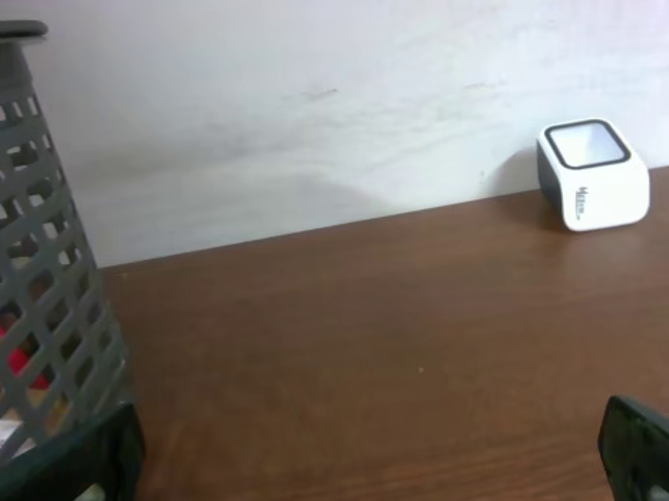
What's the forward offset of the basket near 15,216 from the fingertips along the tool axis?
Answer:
Around 0.175 meters to go.
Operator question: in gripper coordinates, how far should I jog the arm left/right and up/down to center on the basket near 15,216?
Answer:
Move 0.204 meters left and 0.021 meters down.
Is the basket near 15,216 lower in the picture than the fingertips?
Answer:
No.
